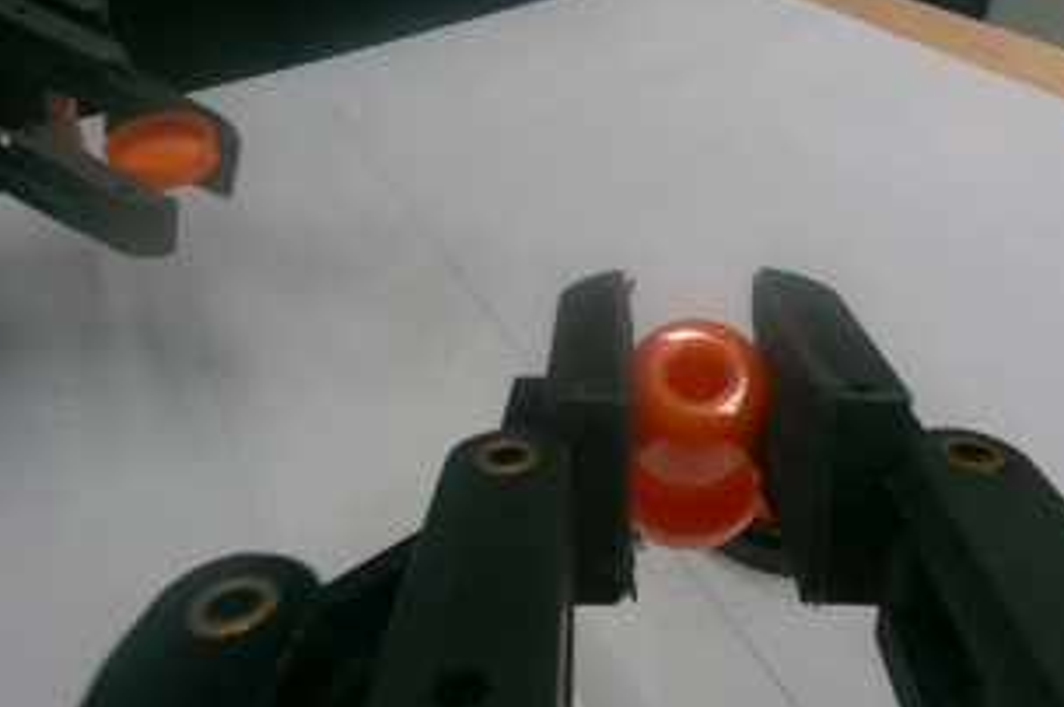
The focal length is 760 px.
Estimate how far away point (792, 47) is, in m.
0.433
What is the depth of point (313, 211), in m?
0.334
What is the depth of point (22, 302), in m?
0.297
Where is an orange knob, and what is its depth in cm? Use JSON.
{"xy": [701, 372], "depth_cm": 9.5}
